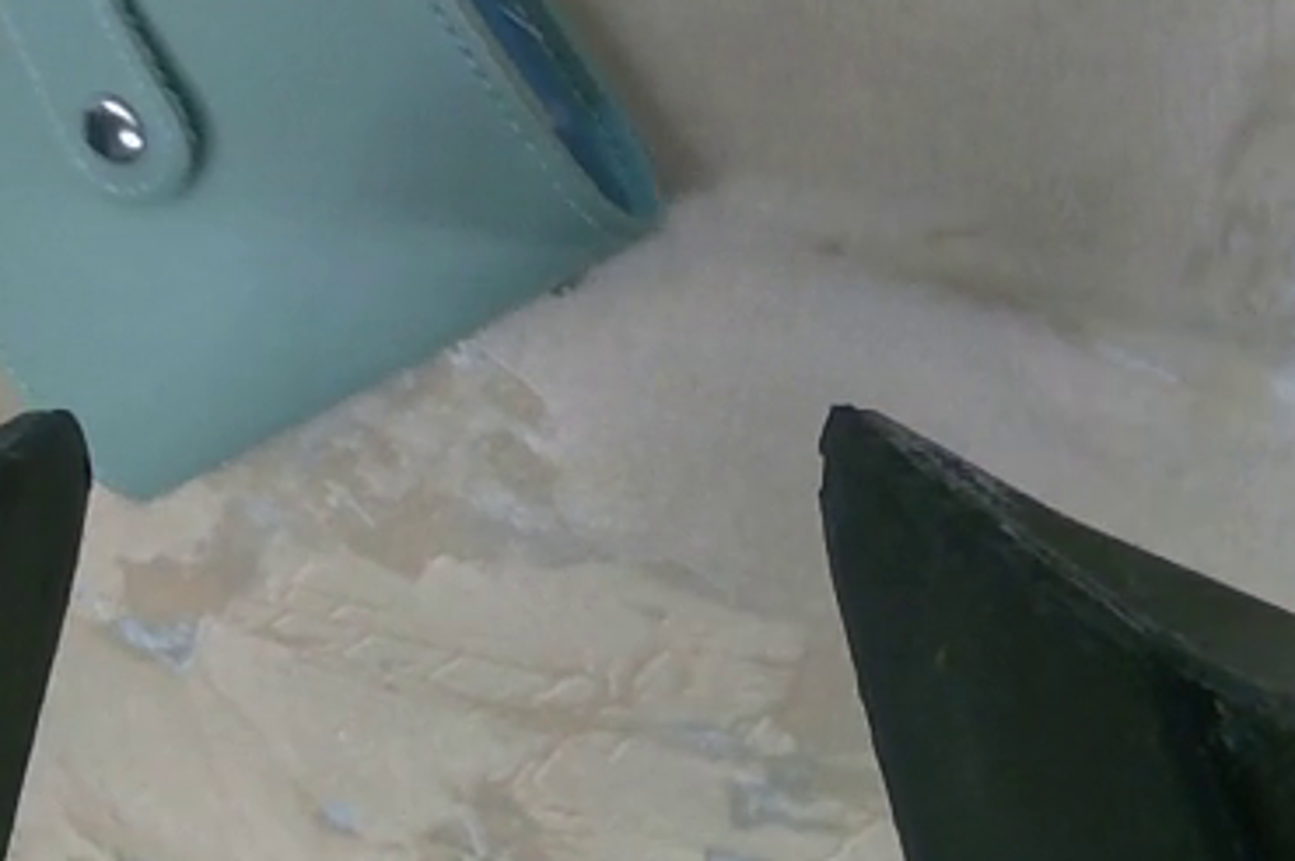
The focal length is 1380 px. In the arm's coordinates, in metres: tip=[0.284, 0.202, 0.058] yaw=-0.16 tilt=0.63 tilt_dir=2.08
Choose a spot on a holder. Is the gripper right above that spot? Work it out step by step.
Holder: pixel (243, 152)
Going straight down, the gripper lands at: (593, 283)
Error right in the image ~ -0.042 m
Error up in the image ~ 0.020 m
Image right, in the arm's axes = (cos(yaw), sin(yaw)) = (cos(-0.16), sin(-0.16)) = (0.987, -0.159)
Image up, in the arm's axes = (-sin(yaw), cos(yaw)) = (0.159, 0.987)
Move = error right * image right + error up * image up = -0.042 * (0.987, -0.159) + 0.020 * (0.159, 0.987) = (-0.038, 0.026) m
New position = tip + move = (0.284, 0.202) + (-0.038, 0.026) = (0.246, 0.228) m
Distance to move = sqrt((-0.038)**2 + 0.026**2) = 0.046 m
Lined up (within 0.02 m)? 0.046 >= 0.02, so no
